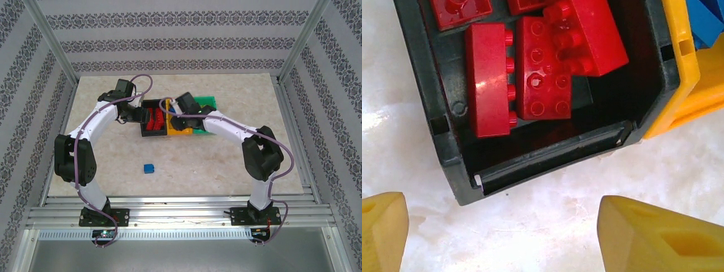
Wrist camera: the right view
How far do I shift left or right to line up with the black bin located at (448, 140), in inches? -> 0.9in left
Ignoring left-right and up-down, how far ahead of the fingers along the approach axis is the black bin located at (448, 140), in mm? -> 44mm
